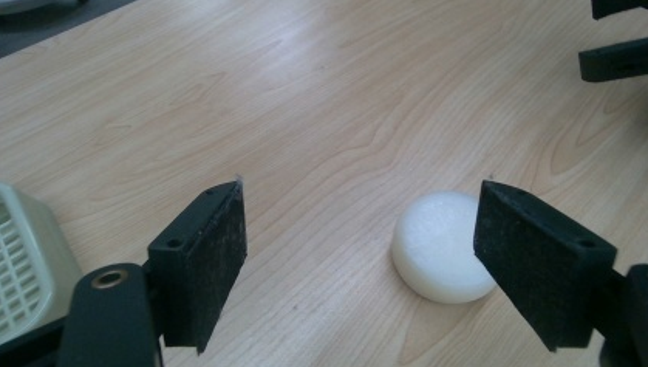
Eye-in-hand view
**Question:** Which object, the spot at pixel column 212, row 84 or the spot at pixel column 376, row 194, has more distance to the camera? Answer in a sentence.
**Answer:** The spot at pixel column 212, row 84 is more distant.

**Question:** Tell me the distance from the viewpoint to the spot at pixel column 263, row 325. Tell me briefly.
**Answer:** Depth: 8.0 in.

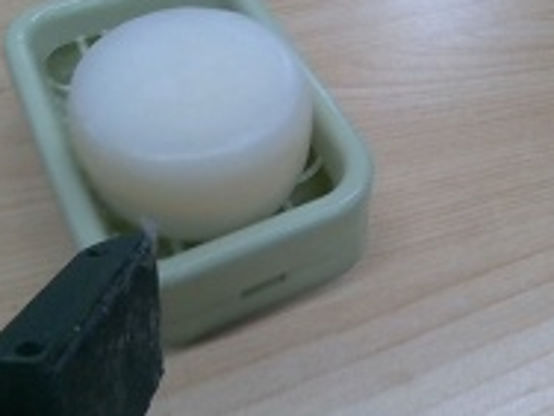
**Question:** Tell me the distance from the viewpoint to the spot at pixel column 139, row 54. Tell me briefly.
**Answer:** Depth: 6.7 in.

